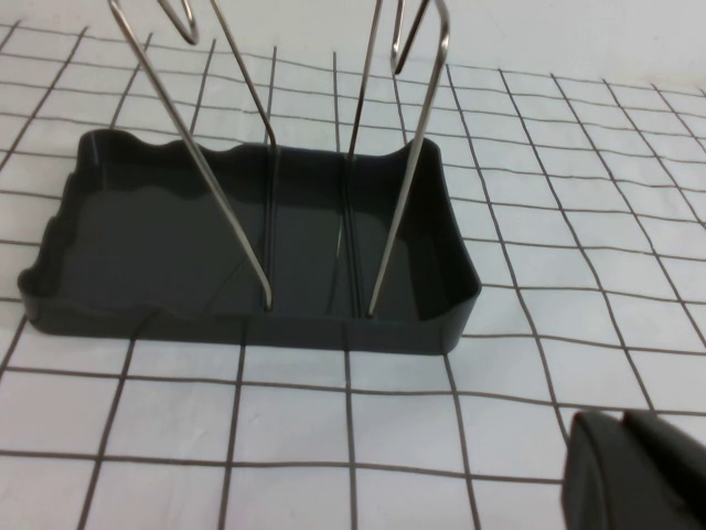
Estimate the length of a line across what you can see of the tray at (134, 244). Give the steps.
True span ≈ 21.6 cm
Edges: (45, 230), (466, 248)
Span in the image = √((466 - 45)² + (248 - 230)²) = 421 px
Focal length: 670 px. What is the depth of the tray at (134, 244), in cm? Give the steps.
Depth = focal length · true span / span in the image = 670 · 21.6 / 421 = 34.4 cm
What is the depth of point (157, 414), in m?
0.282
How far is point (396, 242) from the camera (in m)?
0.388
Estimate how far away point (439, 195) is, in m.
0.393
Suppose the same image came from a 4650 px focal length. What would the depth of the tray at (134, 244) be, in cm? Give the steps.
Depth = focal length · true span / span in the image = 4650 · 21.6 / 421 = 238.6 cm
